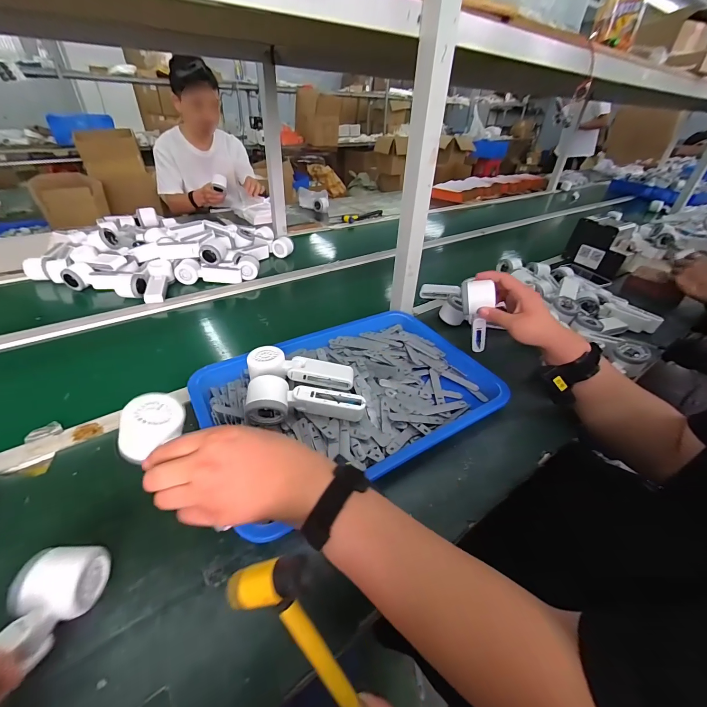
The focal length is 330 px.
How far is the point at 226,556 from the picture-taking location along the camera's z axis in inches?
14.81

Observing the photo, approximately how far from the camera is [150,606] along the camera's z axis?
1.107 feet

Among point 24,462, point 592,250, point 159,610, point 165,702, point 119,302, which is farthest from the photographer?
point 592,250

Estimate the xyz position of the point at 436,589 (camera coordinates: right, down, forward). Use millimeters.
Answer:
(65, 185, 257)

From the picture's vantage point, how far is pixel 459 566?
27.4 cm

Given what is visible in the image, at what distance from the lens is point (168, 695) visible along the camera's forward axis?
0.288 meters

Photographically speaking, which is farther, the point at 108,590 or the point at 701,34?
the point at 701,34

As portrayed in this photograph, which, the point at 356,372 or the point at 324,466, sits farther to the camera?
the point at 356,372

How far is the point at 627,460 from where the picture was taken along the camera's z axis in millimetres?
578

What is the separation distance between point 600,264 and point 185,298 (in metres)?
1.313

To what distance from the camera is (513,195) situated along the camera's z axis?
2.303m

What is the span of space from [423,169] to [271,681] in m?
0.731

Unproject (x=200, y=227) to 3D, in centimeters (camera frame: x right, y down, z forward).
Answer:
(-48.3, -39.8, 103.0)

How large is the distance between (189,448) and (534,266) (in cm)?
105.7

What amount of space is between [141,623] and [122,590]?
0.137ft

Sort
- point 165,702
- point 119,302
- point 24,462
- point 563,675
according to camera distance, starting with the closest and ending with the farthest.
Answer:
point 563,675 → point 165,702 → point 24,462 → point 119,302

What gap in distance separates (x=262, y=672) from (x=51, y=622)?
195mm

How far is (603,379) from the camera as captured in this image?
1.823 feet

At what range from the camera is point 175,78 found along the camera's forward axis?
131.7cm

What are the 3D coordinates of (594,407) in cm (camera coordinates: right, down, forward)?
(44.0, 9.8, 59.6)

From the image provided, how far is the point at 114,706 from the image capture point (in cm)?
28.2

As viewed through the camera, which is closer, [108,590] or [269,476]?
[269,476]

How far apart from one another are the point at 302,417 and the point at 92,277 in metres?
0.743
